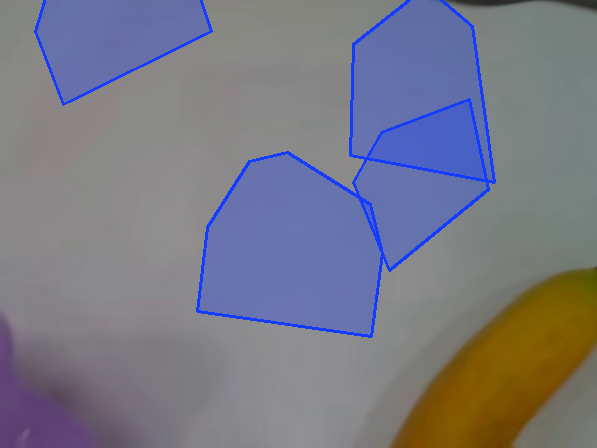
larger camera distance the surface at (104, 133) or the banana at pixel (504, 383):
The surface at (104, 133).
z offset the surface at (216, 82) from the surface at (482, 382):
15 centimeters.
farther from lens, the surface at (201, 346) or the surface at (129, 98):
The surface at (129, 98).
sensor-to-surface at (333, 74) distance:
38 centimeters.
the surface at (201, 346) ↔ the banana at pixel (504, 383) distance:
14 centimeters.
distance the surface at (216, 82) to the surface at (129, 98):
6 centimeters.
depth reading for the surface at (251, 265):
30 centimeters.
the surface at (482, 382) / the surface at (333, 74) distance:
23 centimeters.
